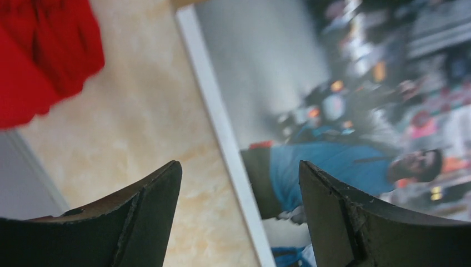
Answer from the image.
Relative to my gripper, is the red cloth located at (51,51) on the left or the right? left
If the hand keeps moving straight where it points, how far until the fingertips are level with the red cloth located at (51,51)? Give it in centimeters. 8.4 cm
